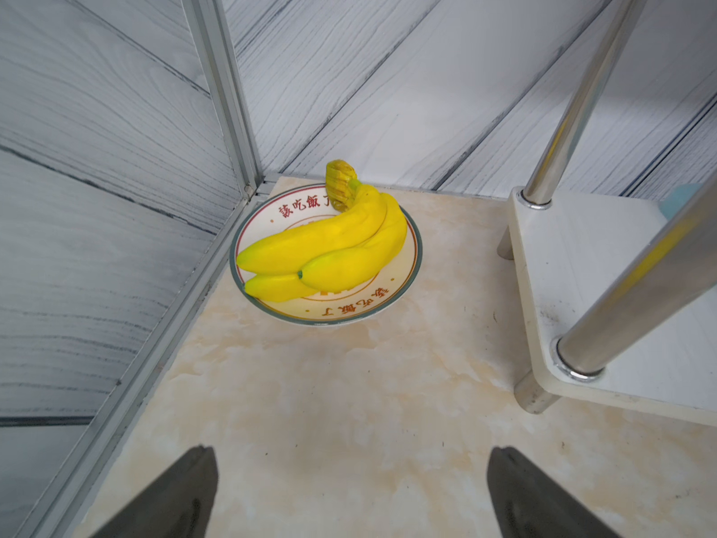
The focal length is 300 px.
- Is a plate visible? True or false?
- True.
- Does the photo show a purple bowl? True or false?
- False.
